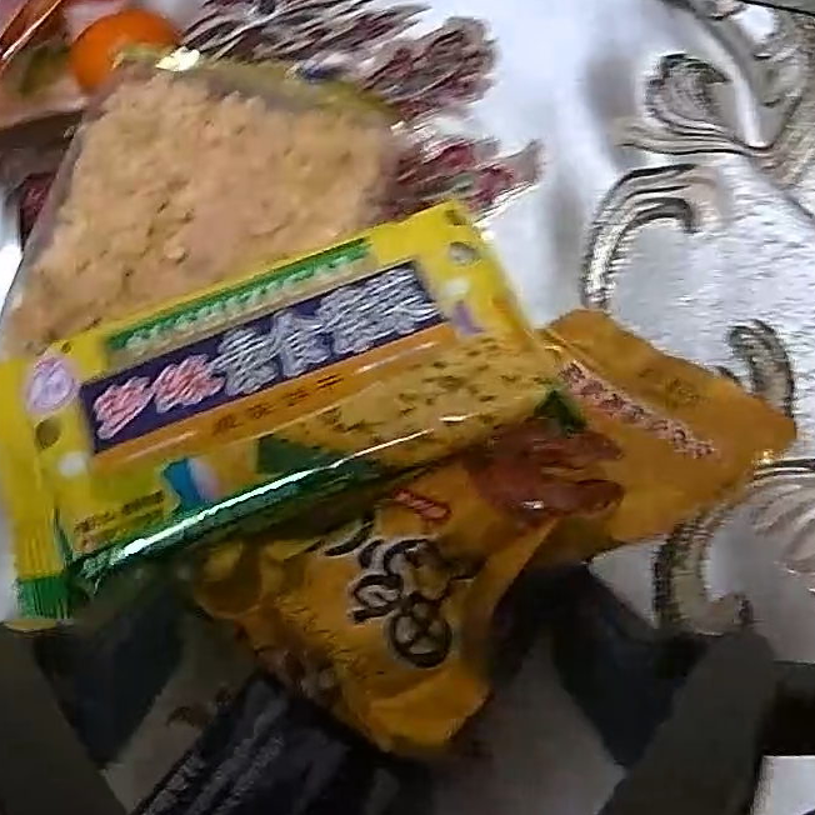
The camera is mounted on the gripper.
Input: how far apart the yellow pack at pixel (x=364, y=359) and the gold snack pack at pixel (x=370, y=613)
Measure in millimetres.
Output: about 49 mm
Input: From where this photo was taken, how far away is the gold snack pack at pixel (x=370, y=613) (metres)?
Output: about 0.147 m
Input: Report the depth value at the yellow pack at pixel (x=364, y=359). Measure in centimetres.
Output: about 17.4 cm
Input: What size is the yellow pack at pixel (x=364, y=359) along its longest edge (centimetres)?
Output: about 10.5 cm
